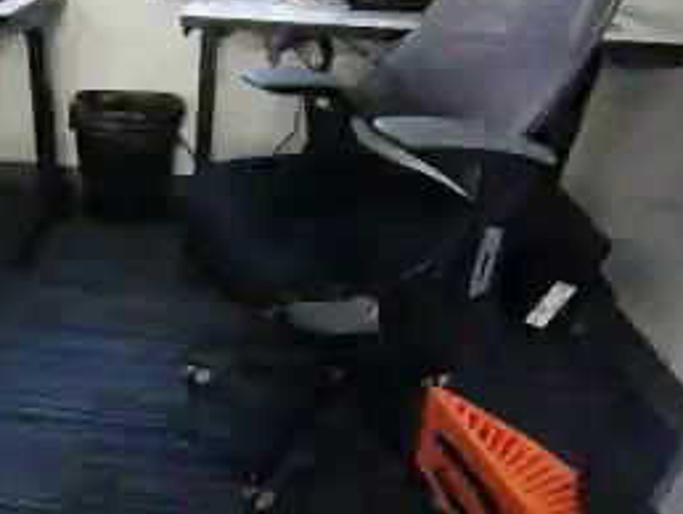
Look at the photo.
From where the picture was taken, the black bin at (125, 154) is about 1.97 metres away.
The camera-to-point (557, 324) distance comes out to 1.95 metres.
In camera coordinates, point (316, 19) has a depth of 1.63 metres.
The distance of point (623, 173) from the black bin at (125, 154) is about 1.44 metres.
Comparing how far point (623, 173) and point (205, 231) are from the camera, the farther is point (623, 173).
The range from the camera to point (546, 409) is 1.65 metres.
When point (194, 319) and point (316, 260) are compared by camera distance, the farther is point (194, 319).
